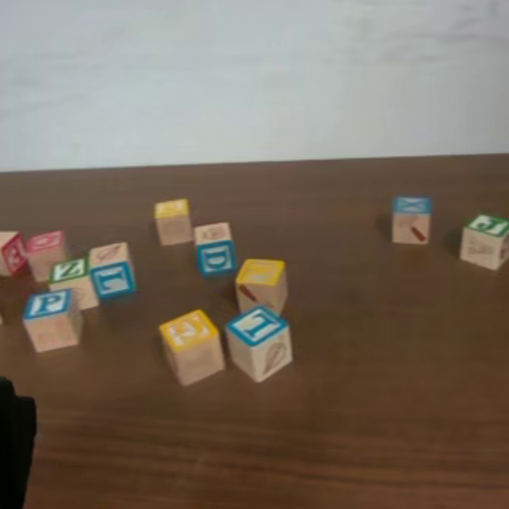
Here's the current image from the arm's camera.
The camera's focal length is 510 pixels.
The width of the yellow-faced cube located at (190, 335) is 1.4 inches.
